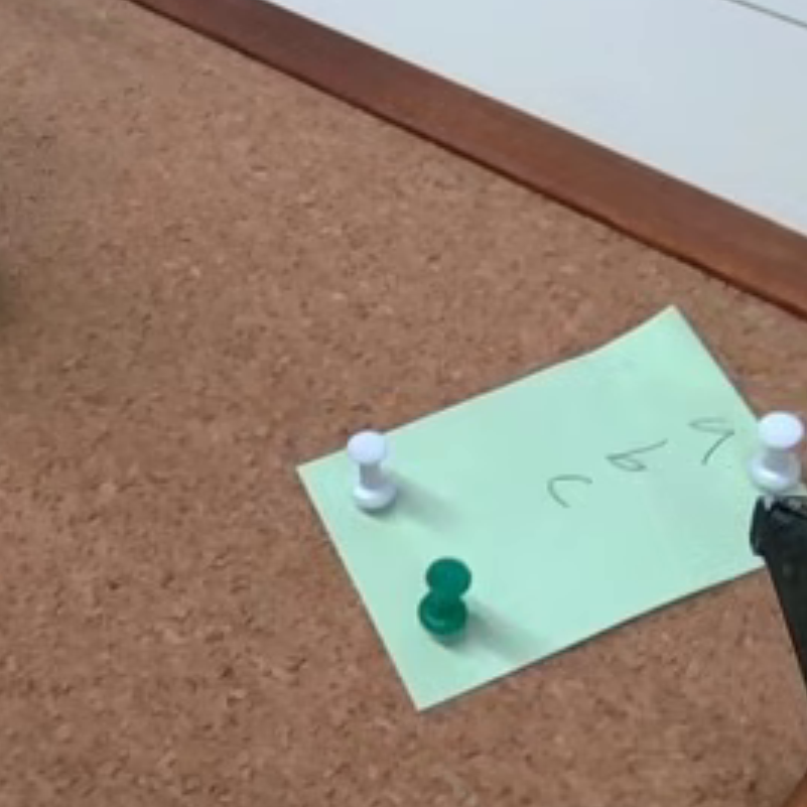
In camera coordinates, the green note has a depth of 20.1 centimetres.
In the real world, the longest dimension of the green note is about 7.7 centimetres.
